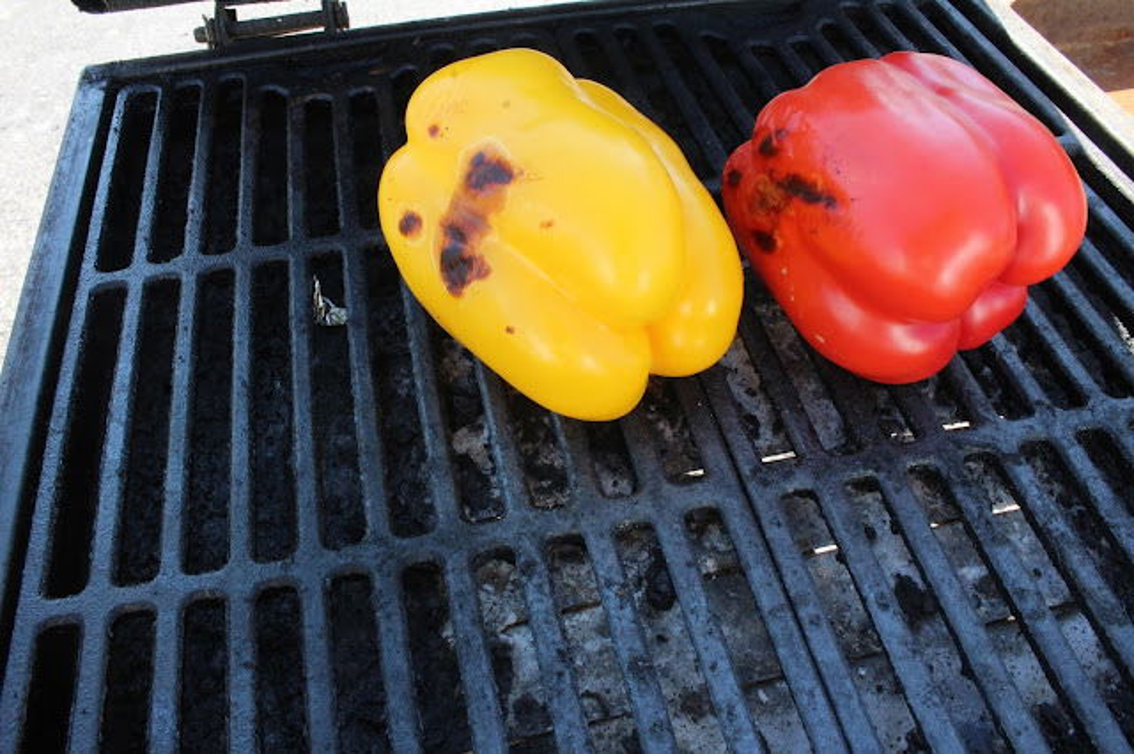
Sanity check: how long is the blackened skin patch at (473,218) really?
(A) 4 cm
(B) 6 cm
(A) 4 cm
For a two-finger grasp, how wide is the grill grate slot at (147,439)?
1 cm.
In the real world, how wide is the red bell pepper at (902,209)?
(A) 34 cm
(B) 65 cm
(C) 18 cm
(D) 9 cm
(D) 9 cm
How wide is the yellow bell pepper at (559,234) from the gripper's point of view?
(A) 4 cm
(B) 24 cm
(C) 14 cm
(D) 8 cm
(D) 8 cm
